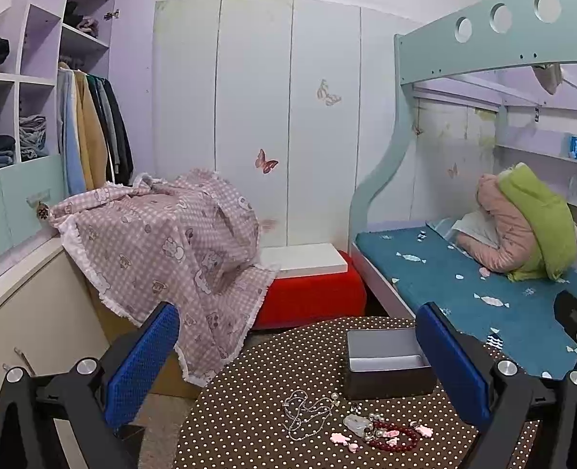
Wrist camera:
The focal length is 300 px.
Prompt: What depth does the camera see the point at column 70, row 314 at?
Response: 30.5 inches

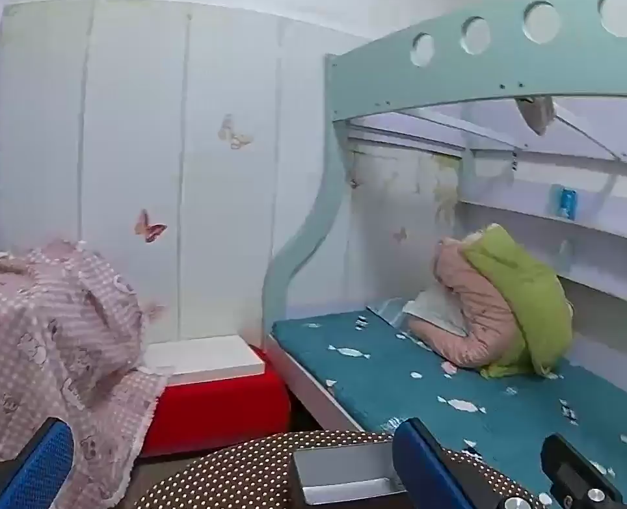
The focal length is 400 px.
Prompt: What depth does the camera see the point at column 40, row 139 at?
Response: 47.1 inches

